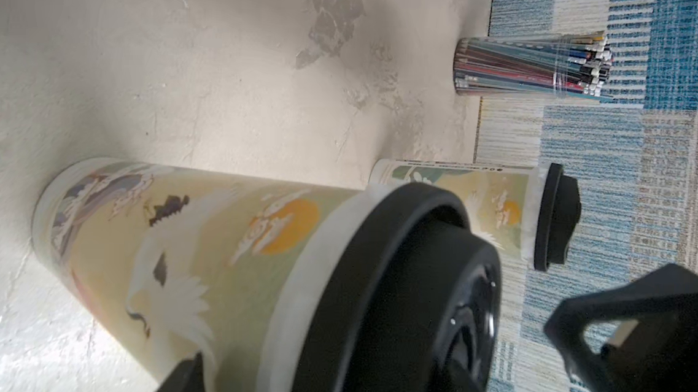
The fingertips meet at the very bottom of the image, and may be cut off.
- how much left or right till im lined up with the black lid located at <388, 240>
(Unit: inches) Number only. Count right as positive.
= 0.5
